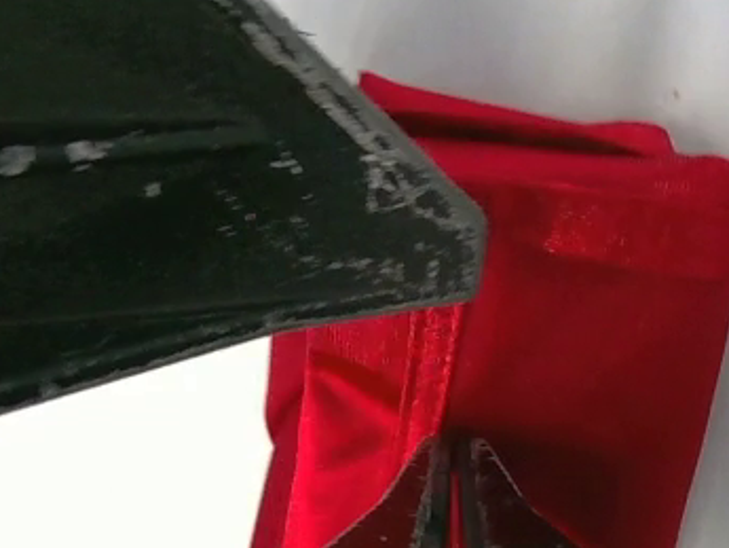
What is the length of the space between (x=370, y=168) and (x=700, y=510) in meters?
0.085

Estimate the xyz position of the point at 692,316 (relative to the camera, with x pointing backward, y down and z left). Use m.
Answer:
(-0.132, 0.007, -0.054)

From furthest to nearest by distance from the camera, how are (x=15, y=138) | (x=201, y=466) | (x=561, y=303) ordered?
1. (x=201, y=466)
2. (x=561, y=303)
3. (x=15, y=138)

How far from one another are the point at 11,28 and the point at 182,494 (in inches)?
6.23

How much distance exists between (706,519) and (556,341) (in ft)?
0.133

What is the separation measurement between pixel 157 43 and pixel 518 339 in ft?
0.259

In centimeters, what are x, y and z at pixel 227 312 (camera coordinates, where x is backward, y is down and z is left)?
(-10.1, 0.4, 1.6)

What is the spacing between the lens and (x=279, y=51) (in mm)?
92

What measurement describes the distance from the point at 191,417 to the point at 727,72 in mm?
151

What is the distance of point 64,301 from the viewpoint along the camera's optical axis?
93mm

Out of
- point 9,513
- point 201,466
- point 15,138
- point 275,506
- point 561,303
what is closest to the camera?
point 15,138

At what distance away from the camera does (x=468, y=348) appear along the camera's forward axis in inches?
5.60

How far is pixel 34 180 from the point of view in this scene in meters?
0.087

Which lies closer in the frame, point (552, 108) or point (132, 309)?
point (132, 309)

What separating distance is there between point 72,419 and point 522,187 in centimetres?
17.0

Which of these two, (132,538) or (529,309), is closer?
(529,309)

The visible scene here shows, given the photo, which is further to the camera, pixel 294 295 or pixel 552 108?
pixel 552 108

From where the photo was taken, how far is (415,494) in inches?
4.34

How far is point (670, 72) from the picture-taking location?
0.143 metres

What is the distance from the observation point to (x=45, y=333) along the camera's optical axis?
0.092 meters

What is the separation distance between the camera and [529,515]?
100mm

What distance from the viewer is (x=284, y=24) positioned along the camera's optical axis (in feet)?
0.299

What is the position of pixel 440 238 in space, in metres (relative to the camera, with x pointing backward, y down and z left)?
(-0.109, -0.005, -0.010)
